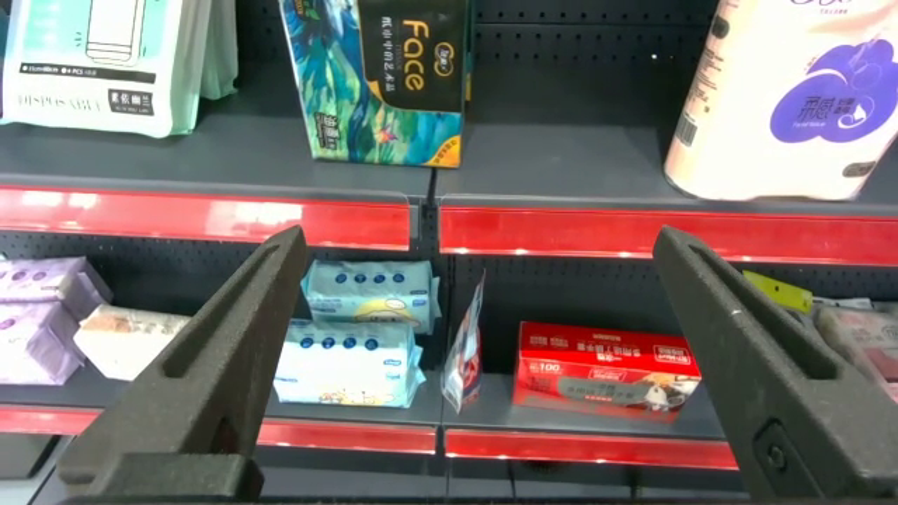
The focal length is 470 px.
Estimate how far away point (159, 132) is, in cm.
44.5
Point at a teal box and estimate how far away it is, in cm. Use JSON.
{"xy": [379, 49], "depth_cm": 35.4}
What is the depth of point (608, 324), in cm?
79.5
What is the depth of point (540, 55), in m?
0.587
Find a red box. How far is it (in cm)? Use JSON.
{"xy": [606, 372], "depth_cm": 62.1}
